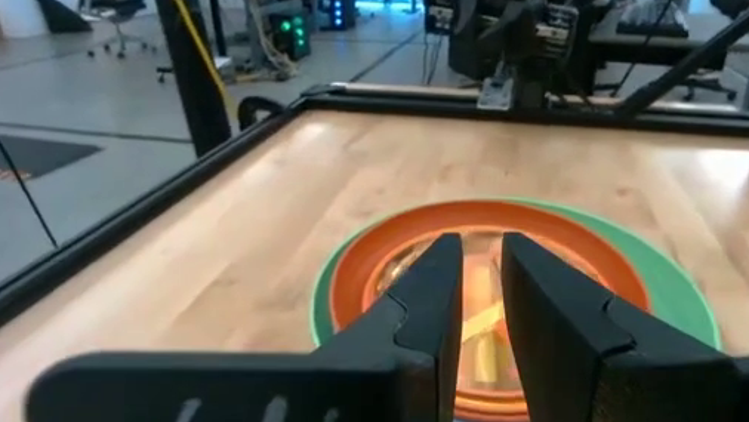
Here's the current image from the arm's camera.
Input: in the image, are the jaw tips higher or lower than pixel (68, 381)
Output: Higher
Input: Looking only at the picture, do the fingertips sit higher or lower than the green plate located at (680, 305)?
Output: Higher
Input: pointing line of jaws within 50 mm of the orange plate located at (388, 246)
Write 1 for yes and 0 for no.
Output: 0
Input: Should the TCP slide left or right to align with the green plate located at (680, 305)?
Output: Right
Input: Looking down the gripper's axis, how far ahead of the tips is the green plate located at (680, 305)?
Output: Approx. 17.0 cm
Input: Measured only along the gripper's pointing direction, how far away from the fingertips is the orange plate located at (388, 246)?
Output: Approx. 21.5 cm
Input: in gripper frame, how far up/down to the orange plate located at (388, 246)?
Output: 11.0 cm down
